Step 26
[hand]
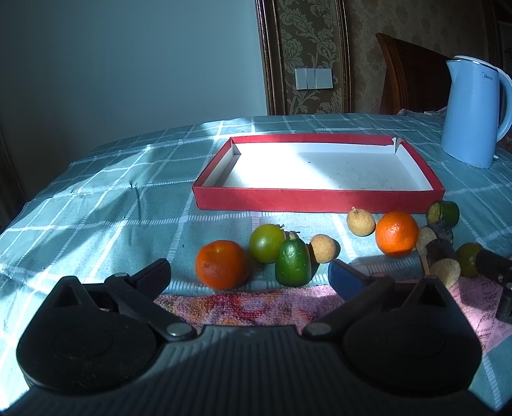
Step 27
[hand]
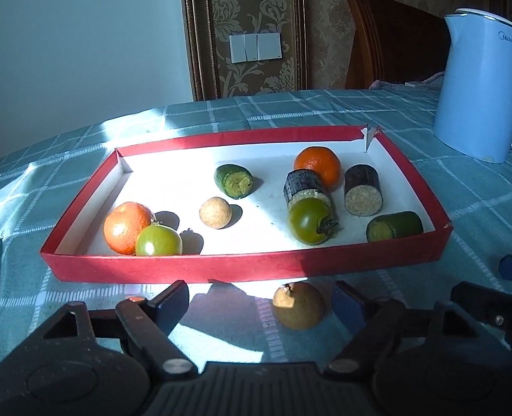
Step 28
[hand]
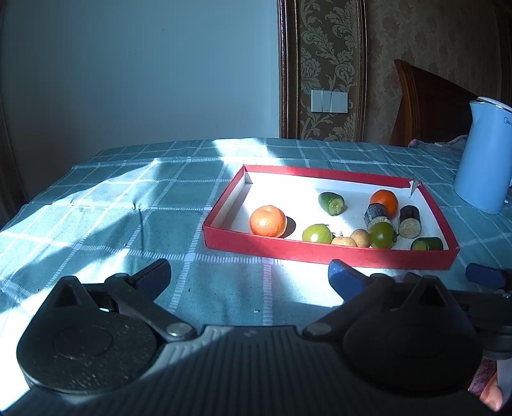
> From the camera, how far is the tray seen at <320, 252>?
234 millimetres
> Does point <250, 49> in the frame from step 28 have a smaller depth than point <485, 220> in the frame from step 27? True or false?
false
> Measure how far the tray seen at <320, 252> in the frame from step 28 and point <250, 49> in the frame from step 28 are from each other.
793 millimetres
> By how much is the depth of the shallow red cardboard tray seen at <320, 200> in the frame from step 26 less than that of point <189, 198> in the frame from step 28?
132 millimetres
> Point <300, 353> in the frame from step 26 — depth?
50 millimetres
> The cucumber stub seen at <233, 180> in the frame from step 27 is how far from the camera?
254 millimetres
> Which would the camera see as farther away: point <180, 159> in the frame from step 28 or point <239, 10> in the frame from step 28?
point <239, 10> in the frame from step 28
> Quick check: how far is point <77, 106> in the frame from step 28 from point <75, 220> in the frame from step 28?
696 millimetres
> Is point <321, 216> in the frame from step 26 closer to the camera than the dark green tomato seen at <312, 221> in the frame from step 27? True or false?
false
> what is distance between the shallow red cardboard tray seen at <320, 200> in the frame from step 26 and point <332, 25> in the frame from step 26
931 millimetres
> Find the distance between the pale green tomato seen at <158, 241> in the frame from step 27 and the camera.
182 millimetres
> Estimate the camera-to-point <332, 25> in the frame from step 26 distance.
752 millimetres
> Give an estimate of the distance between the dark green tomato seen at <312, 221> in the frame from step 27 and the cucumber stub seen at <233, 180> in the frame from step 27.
89 millimetres
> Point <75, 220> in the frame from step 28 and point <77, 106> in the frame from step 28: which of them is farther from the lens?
point <77, 106> in the frame from step 28
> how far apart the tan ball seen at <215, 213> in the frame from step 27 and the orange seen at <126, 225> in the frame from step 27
70 millimetres
